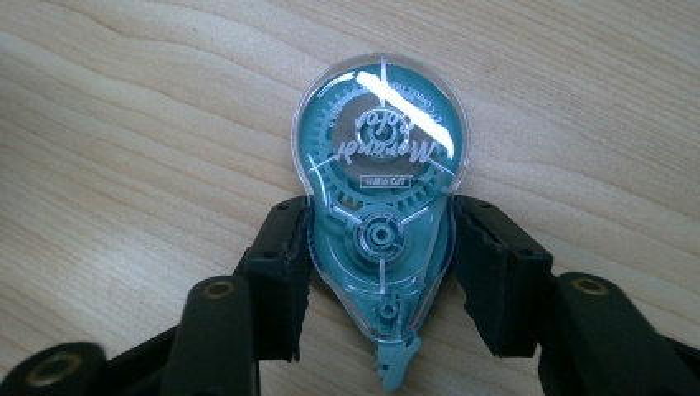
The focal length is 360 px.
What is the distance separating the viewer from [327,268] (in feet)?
0.289

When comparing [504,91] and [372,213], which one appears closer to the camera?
[372,213]

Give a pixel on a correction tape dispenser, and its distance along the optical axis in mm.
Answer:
(380, 216), 88 mm

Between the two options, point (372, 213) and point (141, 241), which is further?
point (141, 241)

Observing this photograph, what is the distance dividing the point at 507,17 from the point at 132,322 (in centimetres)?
15.8

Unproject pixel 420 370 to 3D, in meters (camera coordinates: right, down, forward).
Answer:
(0.021, 0.052, 0.107)

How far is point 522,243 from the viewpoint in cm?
7.0

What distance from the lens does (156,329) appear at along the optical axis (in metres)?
0.108

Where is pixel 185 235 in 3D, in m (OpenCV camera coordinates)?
(-0.051, 0.012, 0.112)

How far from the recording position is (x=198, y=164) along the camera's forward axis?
0.379 ft

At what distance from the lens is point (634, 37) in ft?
0.402

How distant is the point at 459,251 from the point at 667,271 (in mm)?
77

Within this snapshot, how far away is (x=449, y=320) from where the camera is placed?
10.9cm

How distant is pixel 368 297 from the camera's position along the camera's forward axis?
86 mm

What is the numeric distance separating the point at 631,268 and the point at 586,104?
54 mm

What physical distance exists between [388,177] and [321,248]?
2.4cm

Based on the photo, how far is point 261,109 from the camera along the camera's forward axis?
118 millimetres
